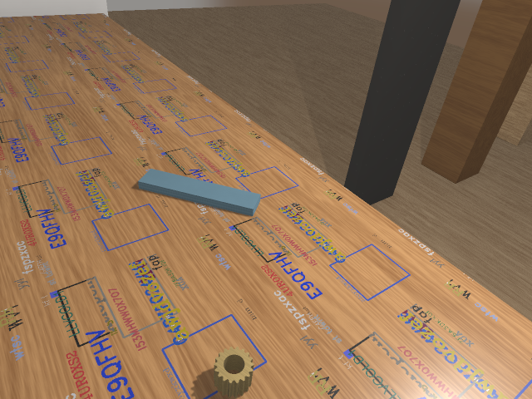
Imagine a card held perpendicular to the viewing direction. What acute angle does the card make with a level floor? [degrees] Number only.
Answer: 54
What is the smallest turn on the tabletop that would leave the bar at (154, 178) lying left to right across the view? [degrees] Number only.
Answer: 15
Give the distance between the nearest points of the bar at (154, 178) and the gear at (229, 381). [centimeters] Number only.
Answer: 16.5
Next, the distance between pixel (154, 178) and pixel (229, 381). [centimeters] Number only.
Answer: 25.2
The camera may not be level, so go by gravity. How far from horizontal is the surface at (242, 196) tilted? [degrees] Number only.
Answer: 0
